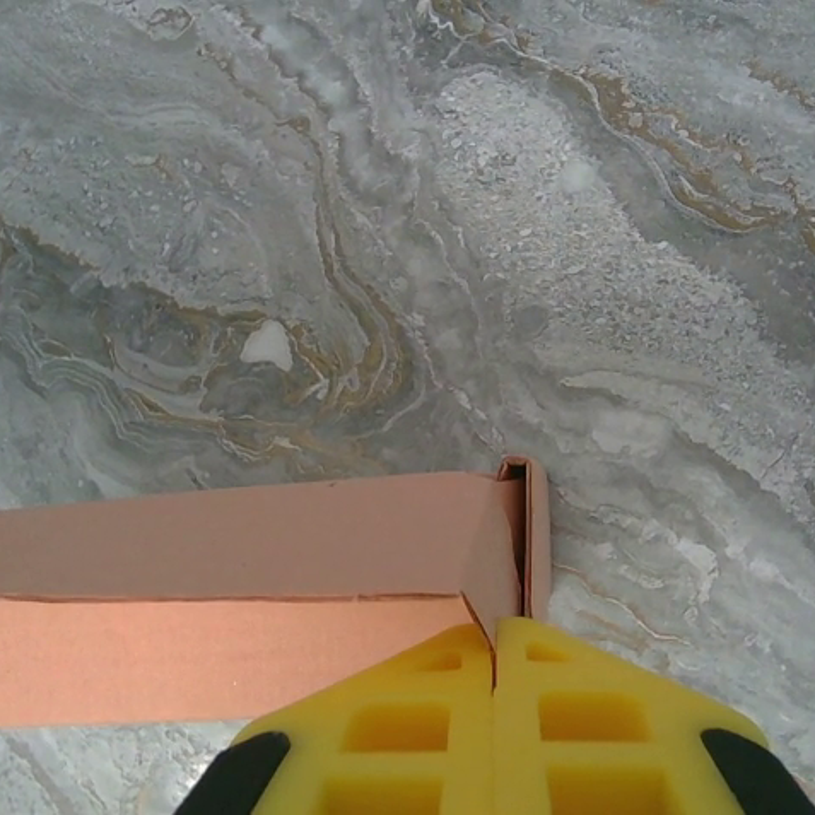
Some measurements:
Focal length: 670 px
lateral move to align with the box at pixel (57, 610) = Left by 6.8 centimetres.
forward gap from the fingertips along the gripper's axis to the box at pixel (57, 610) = 1.0 centimetres.
